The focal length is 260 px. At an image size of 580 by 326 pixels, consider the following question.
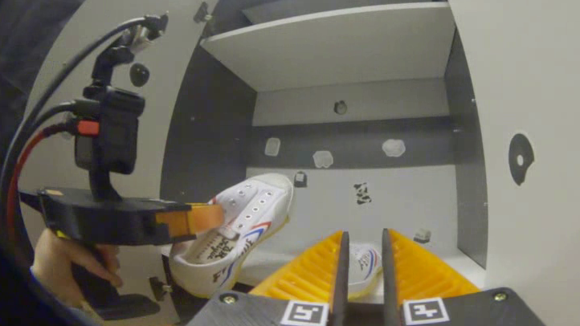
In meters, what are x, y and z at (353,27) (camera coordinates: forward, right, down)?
(0.368, 0.094, -0.256)

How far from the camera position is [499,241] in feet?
0.549

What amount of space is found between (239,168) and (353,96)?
1.128 ft

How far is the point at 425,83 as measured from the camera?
0.509 meters

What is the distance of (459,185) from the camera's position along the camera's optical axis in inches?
16.49

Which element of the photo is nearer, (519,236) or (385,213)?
(519,236)

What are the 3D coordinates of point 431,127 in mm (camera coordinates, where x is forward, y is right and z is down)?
(488, 302, -82)

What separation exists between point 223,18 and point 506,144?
0.603 meters

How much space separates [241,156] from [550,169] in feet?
2.033

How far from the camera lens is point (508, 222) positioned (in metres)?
0.150

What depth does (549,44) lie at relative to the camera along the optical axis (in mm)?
69

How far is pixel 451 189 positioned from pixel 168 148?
1.798 feet

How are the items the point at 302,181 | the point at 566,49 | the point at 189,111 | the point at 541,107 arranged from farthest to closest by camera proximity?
the point at 302,181 > the point at 189,111 > the point at 541,107 > the point at 566,49

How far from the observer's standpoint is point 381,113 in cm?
54.5

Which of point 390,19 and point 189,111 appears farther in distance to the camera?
point 189,111

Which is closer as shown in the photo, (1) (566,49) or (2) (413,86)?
(1) (566,49)

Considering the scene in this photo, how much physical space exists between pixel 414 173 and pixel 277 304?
49.8cm

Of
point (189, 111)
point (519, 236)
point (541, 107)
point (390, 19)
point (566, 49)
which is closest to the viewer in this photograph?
point (566, 49)

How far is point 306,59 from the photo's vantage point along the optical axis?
0.495 m

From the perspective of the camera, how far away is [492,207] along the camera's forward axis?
189 mm

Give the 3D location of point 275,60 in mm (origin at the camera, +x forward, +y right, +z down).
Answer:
(515, -40, -243)

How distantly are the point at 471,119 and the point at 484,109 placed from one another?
13.0 centimetres

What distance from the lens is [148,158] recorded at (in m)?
0.376
